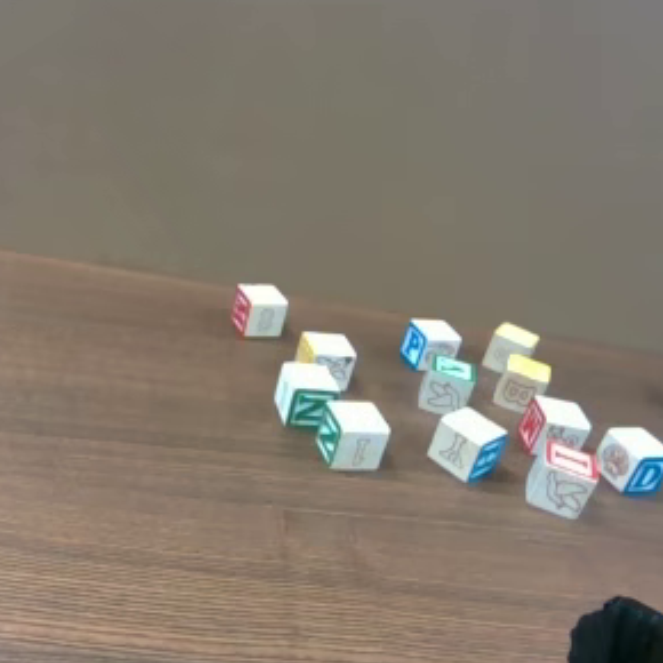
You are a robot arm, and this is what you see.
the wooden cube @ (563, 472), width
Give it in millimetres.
35 mm.
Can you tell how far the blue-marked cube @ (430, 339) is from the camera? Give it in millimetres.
545 mm.
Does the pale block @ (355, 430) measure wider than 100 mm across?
No.
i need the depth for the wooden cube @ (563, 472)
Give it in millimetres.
422 mm.
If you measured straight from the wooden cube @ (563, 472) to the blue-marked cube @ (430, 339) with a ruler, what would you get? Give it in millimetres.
154 mm.
